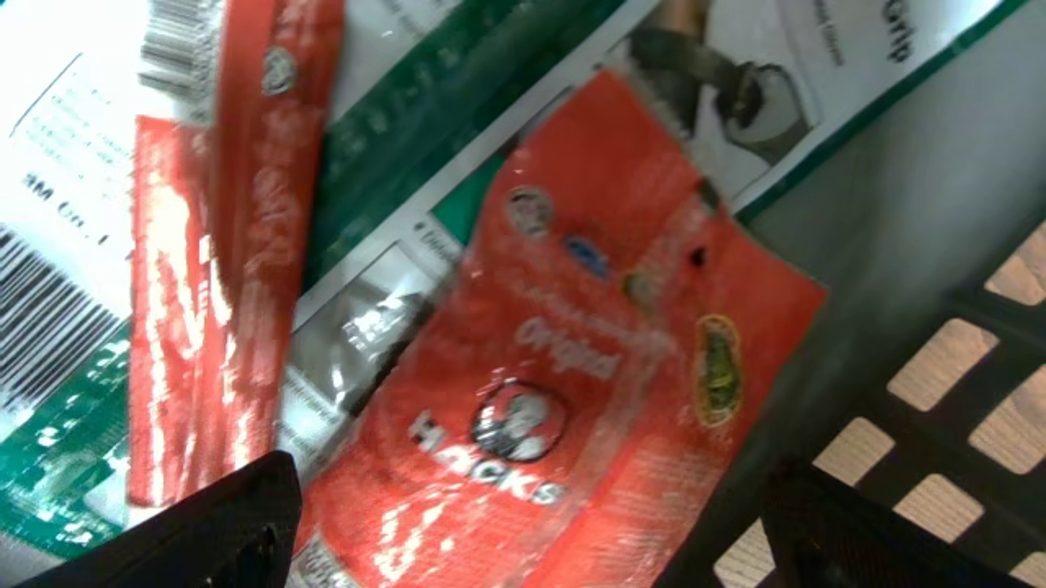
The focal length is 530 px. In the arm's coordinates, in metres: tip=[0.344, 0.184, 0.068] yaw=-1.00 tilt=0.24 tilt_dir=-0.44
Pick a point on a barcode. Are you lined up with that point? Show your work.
Barcode: at (56, 324)
Going straight down, the gripper lands at: (514, 459)
Error right in the picture ≈ -0.088 m
Error up in the picture ≈ 0.022 m
Picture right, in the arm's axes = (cos(yaw), sin(yaw)) = (cos(-1.00), sin(-1.00)) = (0.540, -0.841)
Picture up, in the arm's axes = (-sin(yaw), cos(yaw)) = (0.841, 0.540)
Move = error right × picture right + error up × picture up = -0.088 × (0.540, -0.841) + 0.022 × (0.841, 0.540) = (-0.029, 0.086) m
Goal = tip + move = (0.344, 0.184) + (-0.029, 0.086) = (0.315, 0.270) m
Length of the move = √((-0.029)² + 0.086²) = 0.091 m
Lined up (within 0.02 m)? 0.091 ≥ 0.02, so no
